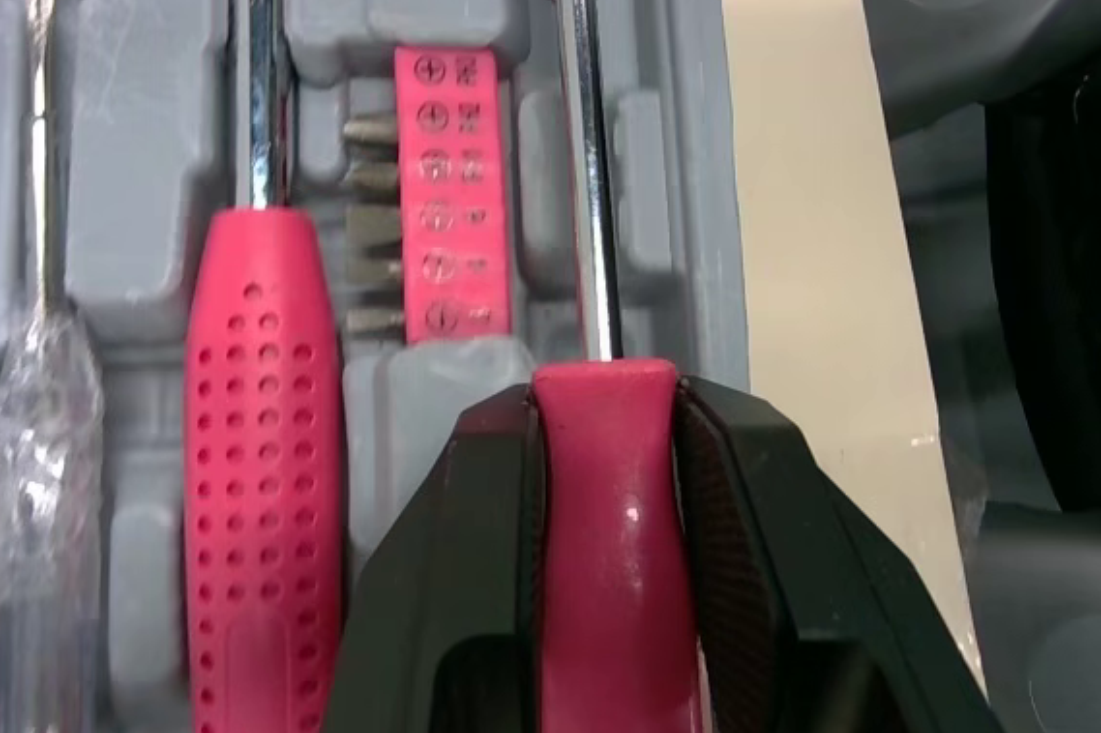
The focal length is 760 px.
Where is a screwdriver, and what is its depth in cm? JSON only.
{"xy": [262, 341], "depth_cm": 10.7}
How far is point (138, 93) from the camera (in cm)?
11.4
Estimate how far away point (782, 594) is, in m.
0.06
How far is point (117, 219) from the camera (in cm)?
11.1
